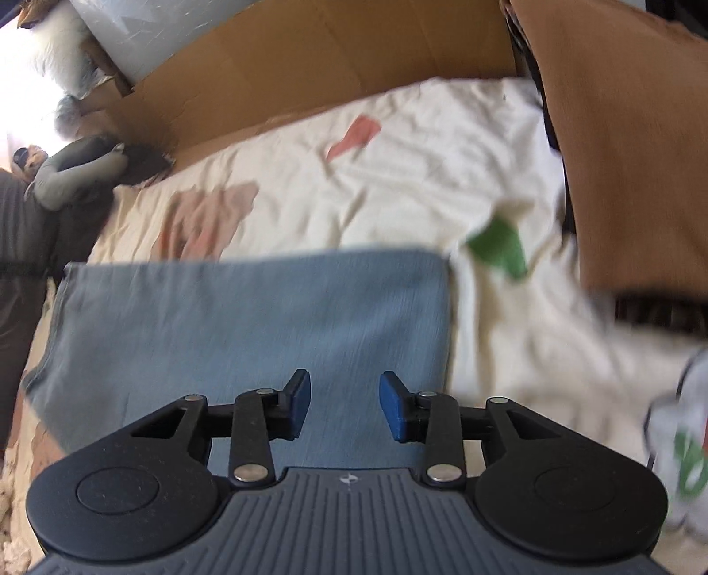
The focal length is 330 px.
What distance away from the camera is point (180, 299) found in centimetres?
27.0

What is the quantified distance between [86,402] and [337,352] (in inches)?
11.56

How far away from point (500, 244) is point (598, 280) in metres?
0.078

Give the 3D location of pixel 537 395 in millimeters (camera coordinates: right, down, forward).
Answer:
(100, 50, 149)

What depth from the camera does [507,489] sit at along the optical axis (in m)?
0.047

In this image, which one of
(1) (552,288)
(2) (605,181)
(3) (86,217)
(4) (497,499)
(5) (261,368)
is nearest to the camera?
(4) (497,499)

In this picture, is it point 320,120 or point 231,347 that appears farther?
point 320,120

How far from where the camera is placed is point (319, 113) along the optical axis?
0.467 m

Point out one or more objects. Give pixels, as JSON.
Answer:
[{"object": "brown blanket", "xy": [629, 155]}]

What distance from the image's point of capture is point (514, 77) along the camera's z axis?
0.313 meters

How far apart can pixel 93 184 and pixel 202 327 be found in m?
0.576

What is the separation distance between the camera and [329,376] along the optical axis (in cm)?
19.1

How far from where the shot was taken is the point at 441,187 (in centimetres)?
25.4

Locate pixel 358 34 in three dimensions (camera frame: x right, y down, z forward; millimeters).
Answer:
(12, -358, 335)

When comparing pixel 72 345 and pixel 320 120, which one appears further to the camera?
pixel 320 120

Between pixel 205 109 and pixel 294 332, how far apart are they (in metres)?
0.600

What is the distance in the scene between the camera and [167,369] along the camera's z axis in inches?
9.66

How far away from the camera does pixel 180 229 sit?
390 millimetres
